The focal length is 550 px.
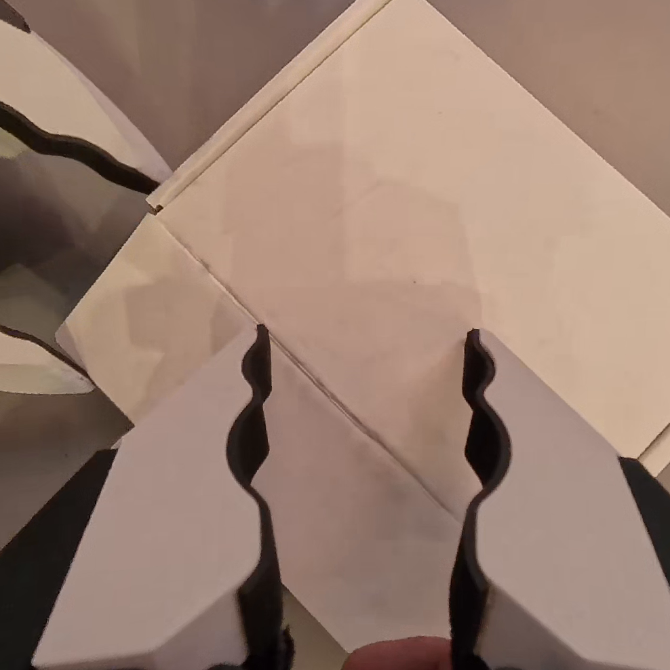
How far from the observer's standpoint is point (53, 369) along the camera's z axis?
0.540 feet

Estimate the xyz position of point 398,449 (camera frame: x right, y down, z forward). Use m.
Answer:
(0.019, 0.033, 0.148)

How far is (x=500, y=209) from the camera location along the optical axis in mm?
159

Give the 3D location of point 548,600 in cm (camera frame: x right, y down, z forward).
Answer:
(2.7, 3.4, 6.4)

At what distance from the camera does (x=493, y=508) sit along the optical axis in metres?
0.078

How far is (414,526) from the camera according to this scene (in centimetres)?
14.5

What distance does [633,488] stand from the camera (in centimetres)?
8.0

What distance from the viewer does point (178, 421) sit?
0.327ft

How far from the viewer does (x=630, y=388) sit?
14.6cm

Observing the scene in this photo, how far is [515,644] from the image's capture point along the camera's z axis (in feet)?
0.206

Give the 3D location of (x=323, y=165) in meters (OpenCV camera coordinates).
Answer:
(-0.002, -0.047, 0.166)

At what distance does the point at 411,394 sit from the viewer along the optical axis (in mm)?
150
